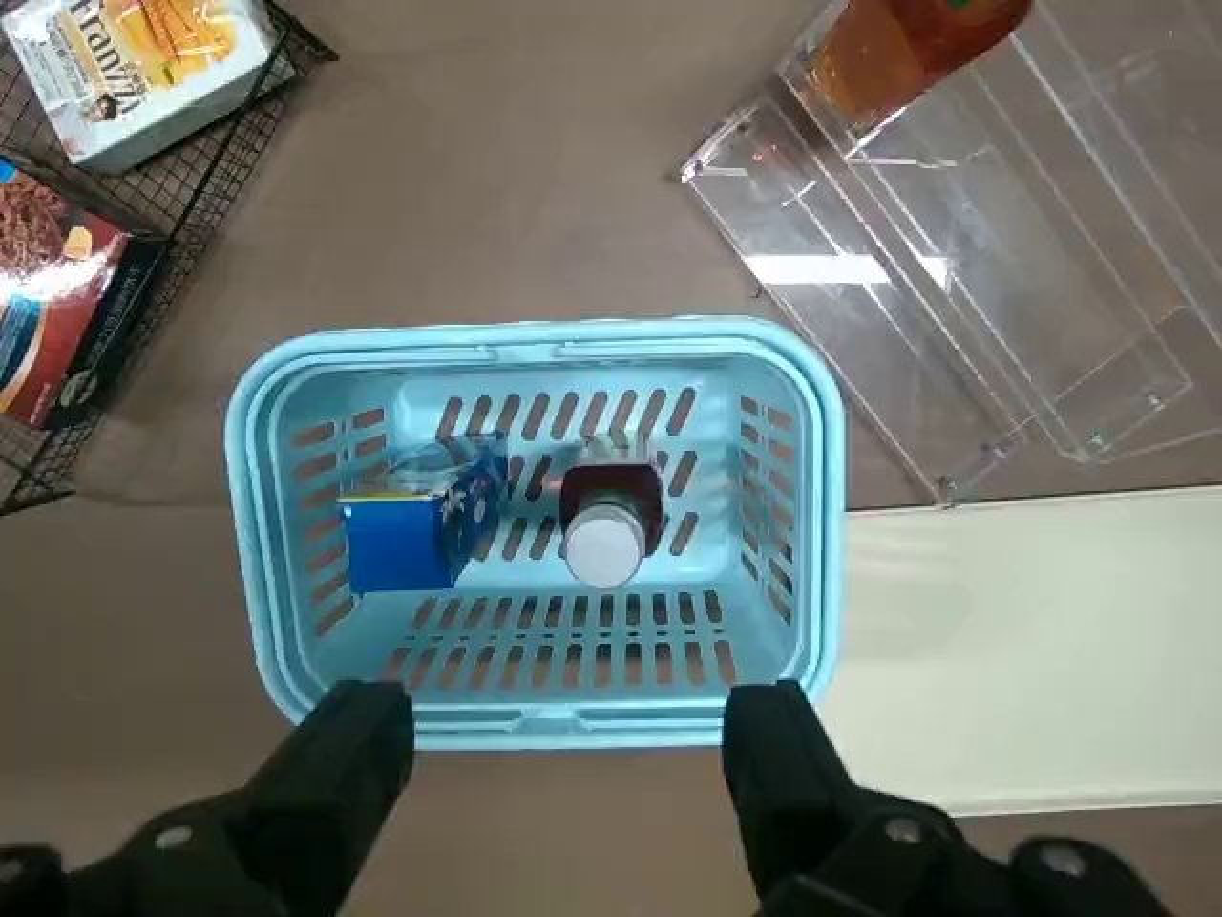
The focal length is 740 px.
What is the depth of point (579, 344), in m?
0.376
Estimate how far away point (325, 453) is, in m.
0.455
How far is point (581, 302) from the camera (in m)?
0.541
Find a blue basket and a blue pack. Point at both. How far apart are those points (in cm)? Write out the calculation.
Blue basket: pixel (524, 658), depth ≈ 47.3 cm
Blue pack: pixel (417, 524), depth ≈ 38.7 cm
Gap in the image plane ≈ 10.3 cm
Depth gap = 47.3 − 38.7 = 8.6 cm
Total distance = √(gap in the image plane² + depth gap²) = √(10.3² + 8.6²) = 13.4 cm
